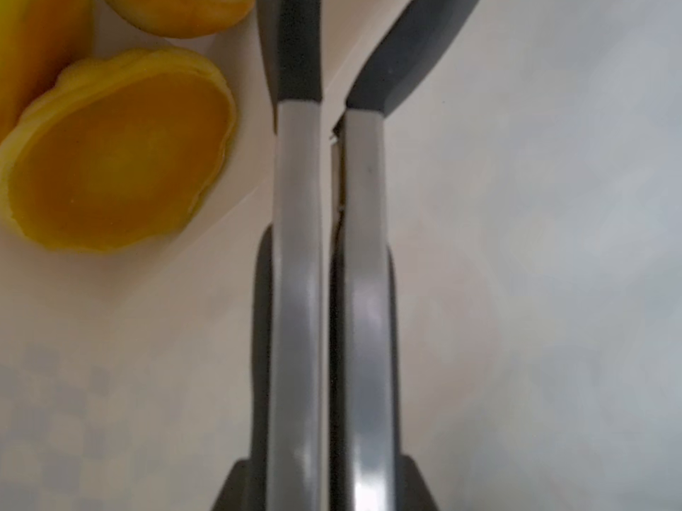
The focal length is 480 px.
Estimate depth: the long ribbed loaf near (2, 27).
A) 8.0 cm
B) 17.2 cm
B)

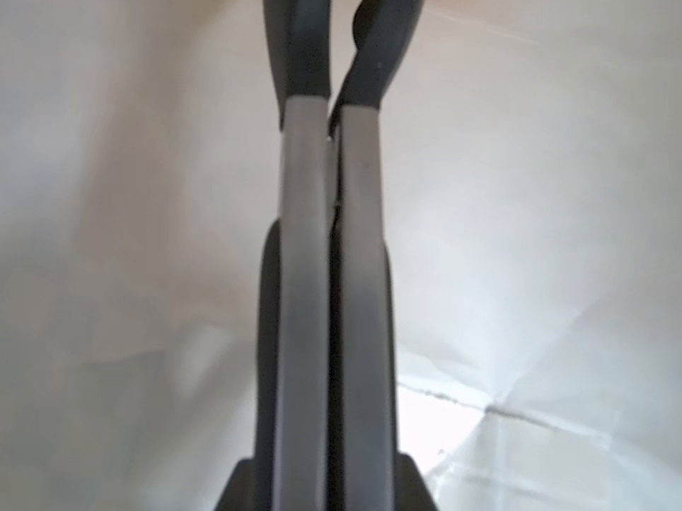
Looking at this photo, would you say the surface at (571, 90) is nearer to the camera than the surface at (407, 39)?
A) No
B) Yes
A)

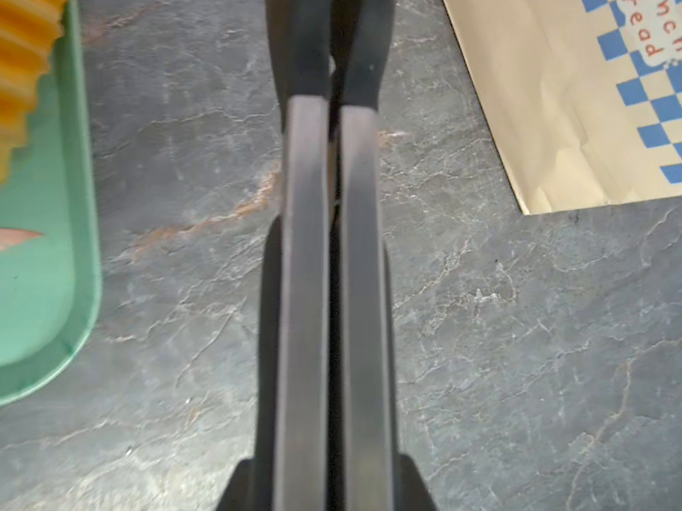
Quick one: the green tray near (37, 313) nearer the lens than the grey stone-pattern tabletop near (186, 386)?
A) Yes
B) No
A)

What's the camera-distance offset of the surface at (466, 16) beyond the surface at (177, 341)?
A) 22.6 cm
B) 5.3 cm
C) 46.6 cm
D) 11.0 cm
B)

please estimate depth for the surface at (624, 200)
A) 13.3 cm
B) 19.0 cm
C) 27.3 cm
C)

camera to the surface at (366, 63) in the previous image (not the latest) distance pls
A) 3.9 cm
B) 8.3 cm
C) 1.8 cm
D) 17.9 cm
B)

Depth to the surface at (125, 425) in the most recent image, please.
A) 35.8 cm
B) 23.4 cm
B)

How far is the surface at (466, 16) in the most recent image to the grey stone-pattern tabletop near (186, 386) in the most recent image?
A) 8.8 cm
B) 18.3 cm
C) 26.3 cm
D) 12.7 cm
C)

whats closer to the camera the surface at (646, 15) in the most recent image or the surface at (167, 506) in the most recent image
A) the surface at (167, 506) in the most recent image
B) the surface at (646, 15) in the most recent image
B)

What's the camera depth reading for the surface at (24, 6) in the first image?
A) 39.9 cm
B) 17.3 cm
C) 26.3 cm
B)

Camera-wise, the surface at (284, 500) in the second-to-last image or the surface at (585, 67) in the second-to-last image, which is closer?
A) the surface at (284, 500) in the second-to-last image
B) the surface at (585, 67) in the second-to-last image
A)

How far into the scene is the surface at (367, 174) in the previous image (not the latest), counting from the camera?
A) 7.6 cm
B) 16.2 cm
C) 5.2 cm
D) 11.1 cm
A)

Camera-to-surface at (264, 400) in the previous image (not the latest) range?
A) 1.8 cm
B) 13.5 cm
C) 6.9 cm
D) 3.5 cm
C)

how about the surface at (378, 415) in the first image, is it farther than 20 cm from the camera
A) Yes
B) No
B)

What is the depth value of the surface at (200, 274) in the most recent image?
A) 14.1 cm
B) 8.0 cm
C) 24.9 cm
C)

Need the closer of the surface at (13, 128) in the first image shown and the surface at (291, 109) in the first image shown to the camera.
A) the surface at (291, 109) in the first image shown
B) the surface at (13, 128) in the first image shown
A)

